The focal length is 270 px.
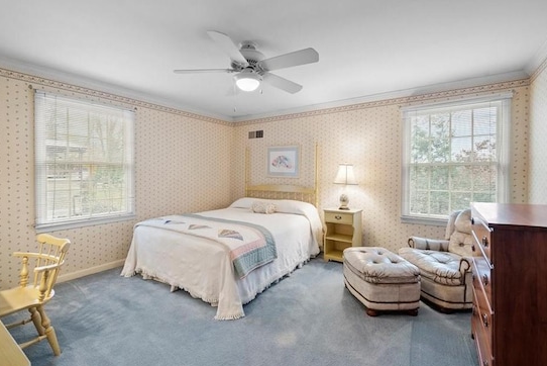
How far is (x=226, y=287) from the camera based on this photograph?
8.22 ft

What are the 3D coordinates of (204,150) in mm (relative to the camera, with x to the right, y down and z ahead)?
(-1310, -624, 4935)

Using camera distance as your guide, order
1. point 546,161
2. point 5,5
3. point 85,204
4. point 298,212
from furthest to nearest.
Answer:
1. point 298,212
2. point 85,204
3. point 546,161
4. point 5,5

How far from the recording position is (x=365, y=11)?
197 cm

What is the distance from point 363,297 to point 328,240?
5.27 feet

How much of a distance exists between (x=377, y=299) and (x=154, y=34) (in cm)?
312

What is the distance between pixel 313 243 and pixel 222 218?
4.98 feet

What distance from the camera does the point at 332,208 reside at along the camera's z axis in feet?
14.5

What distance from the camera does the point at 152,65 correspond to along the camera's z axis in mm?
2877

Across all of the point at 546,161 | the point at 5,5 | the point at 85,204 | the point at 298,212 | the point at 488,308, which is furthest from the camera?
the point at 298,212

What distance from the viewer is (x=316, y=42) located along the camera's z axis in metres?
2.43

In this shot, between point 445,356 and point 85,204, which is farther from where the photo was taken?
point 85,204

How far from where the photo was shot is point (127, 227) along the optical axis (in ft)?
12.5

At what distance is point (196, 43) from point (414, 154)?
10.5 feet

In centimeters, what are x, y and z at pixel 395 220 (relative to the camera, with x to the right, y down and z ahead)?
(176, 55, 397)

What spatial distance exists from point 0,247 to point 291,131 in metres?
4.19

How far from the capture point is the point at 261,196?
525cm

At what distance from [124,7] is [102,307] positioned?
2669mm

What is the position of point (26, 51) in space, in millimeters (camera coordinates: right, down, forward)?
(-2457, -1312, 2508)

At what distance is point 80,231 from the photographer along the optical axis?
331 centimetres

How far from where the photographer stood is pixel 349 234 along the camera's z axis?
4368mm

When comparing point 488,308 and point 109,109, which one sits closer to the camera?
point 488,308

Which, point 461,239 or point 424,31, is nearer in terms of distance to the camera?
point 424,31
